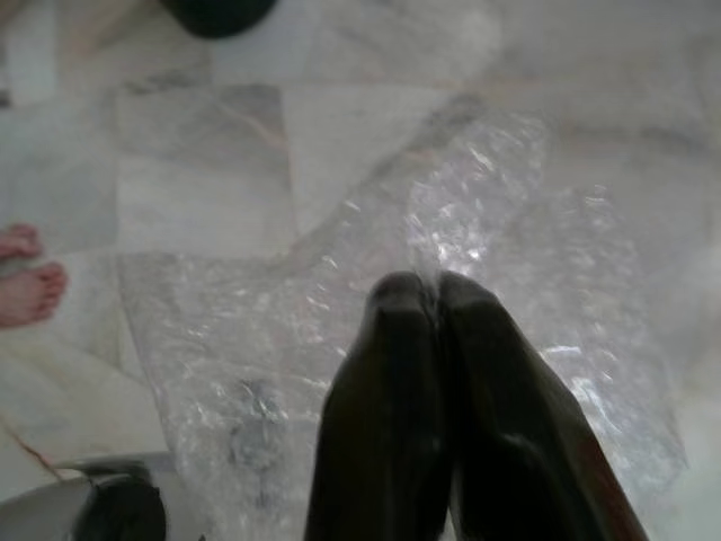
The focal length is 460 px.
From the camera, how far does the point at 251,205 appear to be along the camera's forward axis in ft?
2.544

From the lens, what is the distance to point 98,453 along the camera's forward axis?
2.478 ft

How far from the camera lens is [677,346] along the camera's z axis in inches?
23.84

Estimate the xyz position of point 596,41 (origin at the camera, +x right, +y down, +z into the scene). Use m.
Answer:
(0.415, -0.410, 0.799)

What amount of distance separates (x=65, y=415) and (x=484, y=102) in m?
0.878

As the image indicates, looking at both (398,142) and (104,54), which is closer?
(398,142)

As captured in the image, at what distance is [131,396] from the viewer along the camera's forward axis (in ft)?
2.487

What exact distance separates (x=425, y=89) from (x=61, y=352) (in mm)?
771

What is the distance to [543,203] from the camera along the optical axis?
0.121m

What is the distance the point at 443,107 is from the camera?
0.748 meters

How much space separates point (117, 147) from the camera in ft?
2.772

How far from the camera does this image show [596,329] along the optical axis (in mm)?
111

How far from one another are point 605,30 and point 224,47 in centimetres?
68.7

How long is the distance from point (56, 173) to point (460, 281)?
994mm

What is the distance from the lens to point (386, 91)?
30.27 inches

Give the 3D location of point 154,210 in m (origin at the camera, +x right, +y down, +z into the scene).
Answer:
(-0.366, -0.112, 0.811)

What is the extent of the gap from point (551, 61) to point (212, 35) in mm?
609

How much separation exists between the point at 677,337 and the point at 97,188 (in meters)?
0.965

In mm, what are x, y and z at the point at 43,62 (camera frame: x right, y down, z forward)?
(-632, -422, 907)
